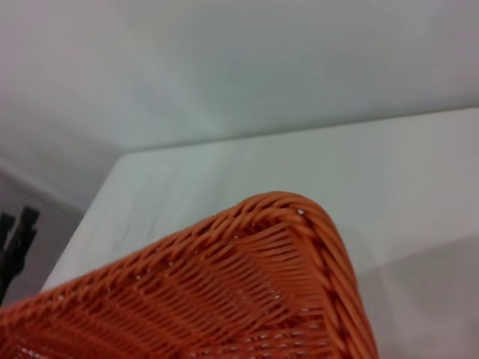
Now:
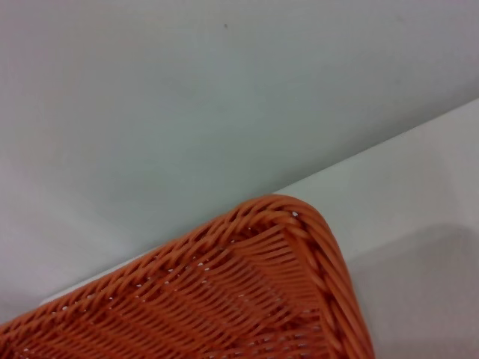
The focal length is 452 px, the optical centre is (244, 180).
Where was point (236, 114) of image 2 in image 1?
[389, 28]
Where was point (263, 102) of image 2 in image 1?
[426, 22]
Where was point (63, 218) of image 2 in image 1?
[164, 90]
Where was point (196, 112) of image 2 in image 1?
[344, 16]
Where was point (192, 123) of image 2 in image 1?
[334, 28]
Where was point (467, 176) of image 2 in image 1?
out of view
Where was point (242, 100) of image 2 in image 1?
[403, 15]
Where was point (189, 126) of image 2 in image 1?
[330, 30]
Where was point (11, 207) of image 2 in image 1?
[117, 68]
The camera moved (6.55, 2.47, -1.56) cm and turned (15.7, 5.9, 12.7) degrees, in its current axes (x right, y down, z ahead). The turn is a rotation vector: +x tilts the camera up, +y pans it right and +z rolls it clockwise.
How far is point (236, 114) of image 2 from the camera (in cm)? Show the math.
Same point in image 1: (389, 28)
Lens distortion: small
With the camera's turn undone = (389, 28) rotated by (-15.7, -5.9, -12.7) degrees = (312, 138)
Parallax in x = 312 - 236 = 76 px
Pixels from centre = 312 - 244 = 68 px
Depth = (focal length · move right - pixels from centre · move ahead) / parallax = (452 · 6.55 - 68 · (-1.56)) / 76 = (2960.6 - (-106.08)) / 76 = 3066.68 / 76 = 40.4 cm
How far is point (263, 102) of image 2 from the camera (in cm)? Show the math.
Same point in image 1: (426, 22)
Lens distortion: small
With the camera's turn undone = (426, 22) rotated by (-15.7, -5.9, -12.7) degrees = (342, 126)
Parallax in x = 342 - 263 = 79 px
Pixels from centre = 342 - 244 = 98 px
Depth = (focal length · move right - pixels from centre · move ahead) / parallax = (452 · 6.55 - 98 · (-1.56)) / 79 = (2960.6 - (-152.88)) / 79 = 3113.48 / 79 = 39.4 cm
